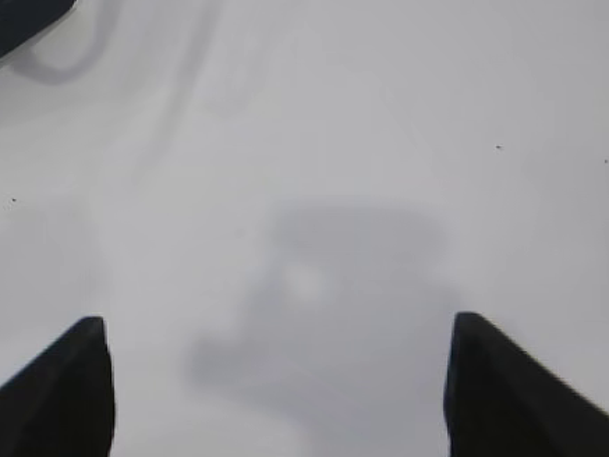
[request] what is distance of the surface at <376, 396> to the camera
[reply] 362 millimeters
[request] How far does the surface at <562, 257> lie from the point of view of this shot?
[reply] 431 millimeters
[request] What's the depth of the surface at <255, 181> in this frame?
[reply] 425 millimeters
[request] Say whether the surface at <538, 297> is located less than 200 millimeters from the camera that shot this. (yes/no)
[reply] No
[request] Between the surface at <340, 297> and the surface at <418, 127>, what's closest to the camera?
[reply] The surface at <340, 297>
[request] Estimate the camera's range to the surface at <512, 222>.
[reply] 440 millimeters
